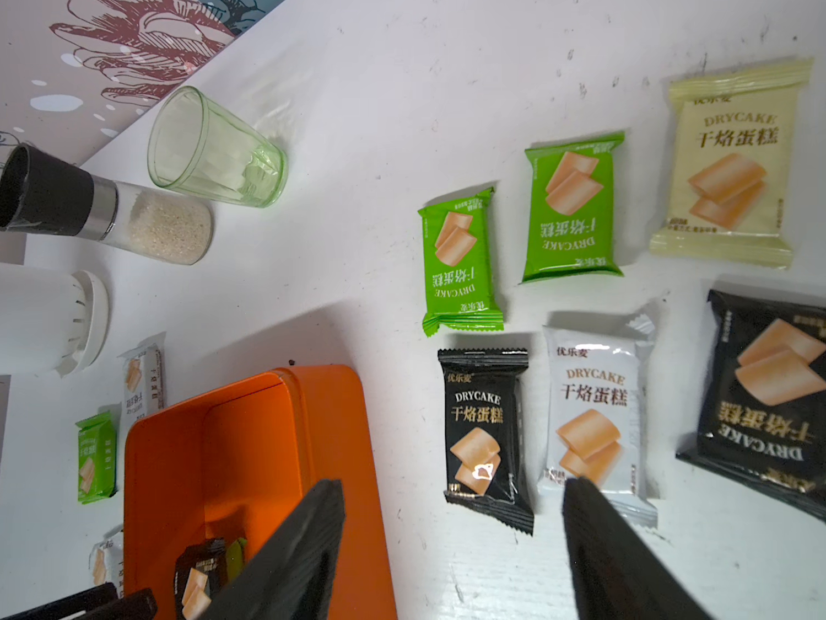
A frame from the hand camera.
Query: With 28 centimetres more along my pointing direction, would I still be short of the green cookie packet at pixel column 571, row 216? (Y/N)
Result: N
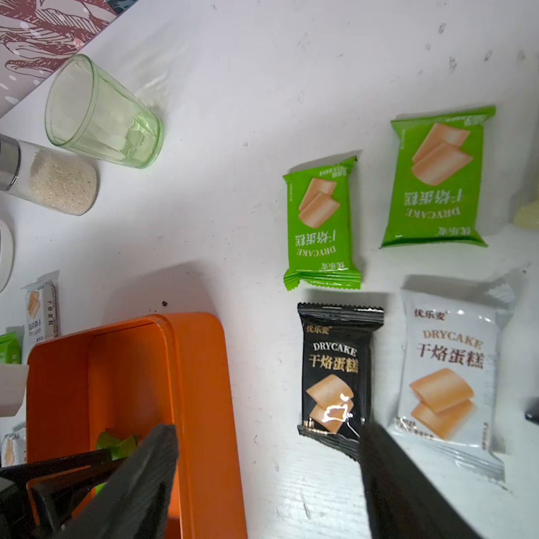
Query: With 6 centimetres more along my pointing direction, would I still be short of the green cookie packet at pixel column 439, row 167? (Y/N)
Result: Y
